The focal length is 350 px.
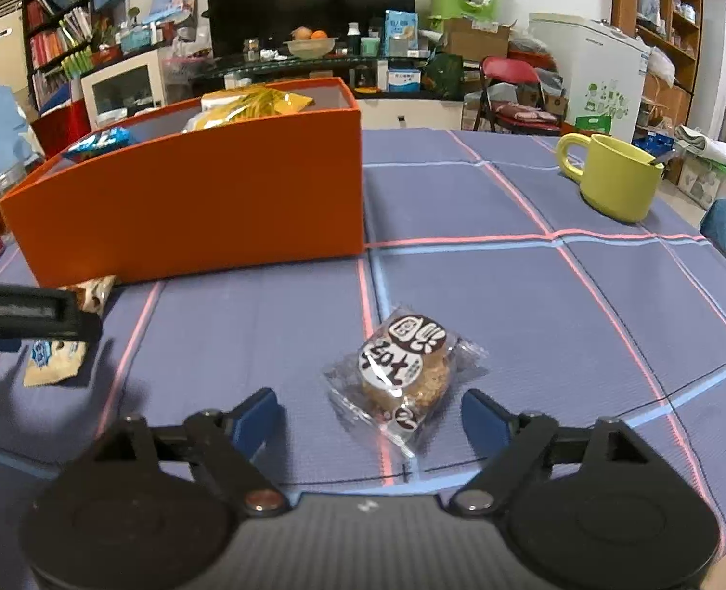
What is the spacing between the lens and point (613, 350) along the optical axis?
17.6cm

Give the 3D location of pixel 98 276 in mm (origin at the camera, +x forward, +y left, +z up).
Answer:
(217, 200, 16)

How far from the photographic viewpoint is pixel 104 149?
229mm

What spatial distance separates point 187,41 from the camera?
4.502 feet

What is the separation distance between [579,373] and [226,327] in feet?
0.659

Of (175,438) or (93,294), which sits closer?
(175,438)

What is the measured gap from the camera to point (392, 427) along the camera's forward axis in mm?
133

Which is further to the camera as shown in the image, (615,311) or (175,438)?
(615,311)

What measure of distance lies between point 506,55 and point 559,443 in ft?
6.012

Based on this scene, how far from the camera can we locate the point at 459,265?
238mm

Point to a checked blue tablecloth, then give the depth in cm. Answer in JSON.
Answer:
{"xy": [480, 287], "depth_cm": 22.0}

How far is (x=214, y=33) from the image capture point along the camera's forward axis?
1.310m

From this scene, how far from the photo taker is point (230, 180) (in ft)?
0.637

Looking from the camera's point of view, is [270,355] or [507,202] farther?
[507,202]

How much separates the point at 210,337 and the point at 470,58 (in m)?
1.708

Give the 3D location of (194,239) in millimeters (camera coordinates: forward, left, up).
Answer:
(216, 110, 37)

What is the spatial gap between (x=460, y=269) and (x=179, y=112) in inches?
12.13

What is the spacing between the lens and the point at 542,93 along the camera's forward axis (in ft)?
4.087
